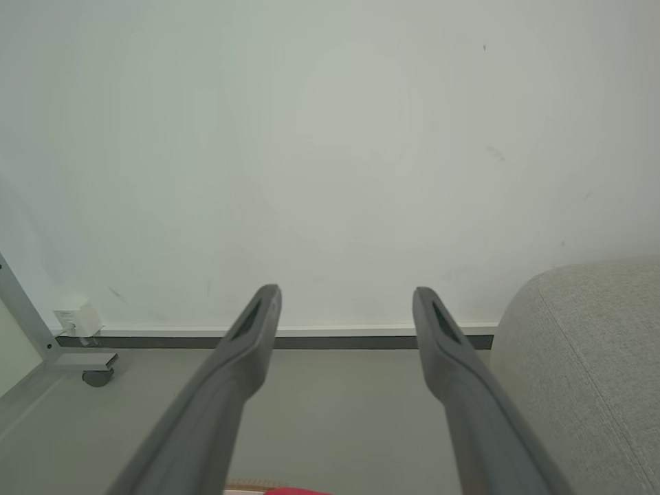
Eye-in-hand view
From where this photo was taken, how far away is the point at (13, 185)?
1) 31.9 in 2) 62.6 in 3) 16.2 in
1

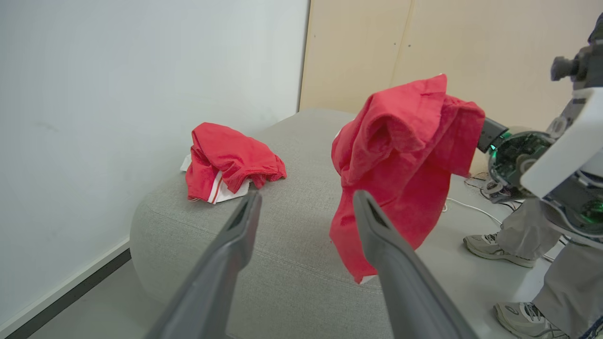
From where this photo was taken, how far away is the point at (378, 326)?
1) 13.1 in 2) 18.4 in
1

